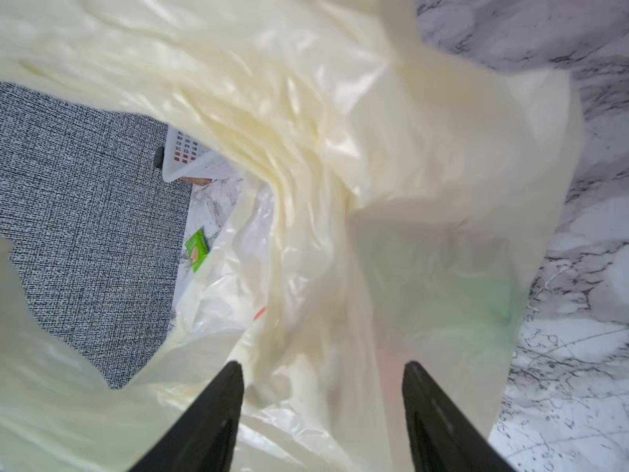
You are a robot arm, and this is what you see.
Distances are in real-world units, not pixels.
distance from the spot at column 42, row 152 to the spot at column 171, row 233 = 271mm
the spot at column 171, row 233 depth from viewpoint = 689mm
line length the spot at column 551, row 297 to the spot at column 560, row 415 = 78mm
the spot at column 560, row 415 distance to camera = 189mm
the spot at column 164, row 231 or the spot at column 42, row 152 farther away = the spot at column 164, row 231
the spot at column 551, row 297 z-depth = 202mm
